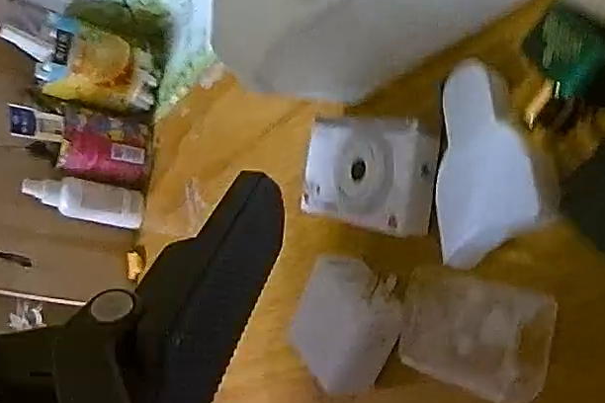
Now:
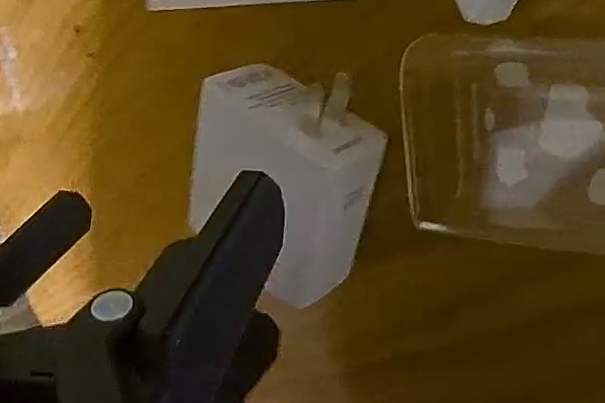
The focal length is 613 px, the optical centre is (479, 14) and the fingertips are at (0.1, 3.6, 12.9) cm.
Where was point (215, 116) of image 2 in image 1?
[318, 278]
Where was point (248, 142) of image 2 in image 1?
[330, 292]
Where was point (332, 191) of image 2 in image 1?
[367, 332]
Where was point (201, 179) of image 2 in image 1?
[301, 312]
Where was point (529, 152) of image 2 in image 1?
[474, 339]
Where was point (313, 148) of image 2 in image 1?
[365, 309]
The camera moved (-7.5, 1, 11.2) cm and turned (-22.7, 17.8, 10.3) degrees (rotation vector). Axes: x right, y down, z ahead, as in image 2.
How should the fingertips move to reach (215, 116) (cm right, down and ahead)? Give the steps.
Match in image 1: (318, 278)
Lens distortion: too large to triangulate
Depth by eye ~ 15.8 cm
Right of the camera ~ -7.4 cm
Down from the camera ~ 2.8 cm
Offset = (right, down, depth) - fingertips = (-7.4, 2.8, 15.8) - (0.1, 3.6, 12.9) = (-7.5, -0.8, 2.9) cm
Between the fingers? no
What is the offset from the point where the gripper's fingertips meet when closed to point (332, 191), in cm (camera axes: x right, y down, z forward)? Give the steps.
Match in image 1: (367, 332)
Lens distortion: significant, but it mostly cancels in the depth
With the camera's turn undone = (367, 332) rotated by (22.7, -17.8, -10.3) degrees = (217, 110)
Parallax in x = 217 - 332 = -115 px
Pixels from centre = 217 - 479 = -262 px
Depth = (focal length * move right - pixels from centre * move ahead) / parallax = (613 * (-7.5) - (-262) * 11.2) / (-115) = (-4597.5 - (-2934.4)) / (-115) = -1663.1 / (-115) = 14.5 cm
Right of the camera ~ -3.7 cm
Down from the camera ~ 4.4 cm
Offset = (right, down, depth) - fingertips = (-3.7, 4.4, 14.5) - (0.1, 3.6, 12.9) = (-3.8, 0.8, 1.6) cm
Between the fingers? maybe
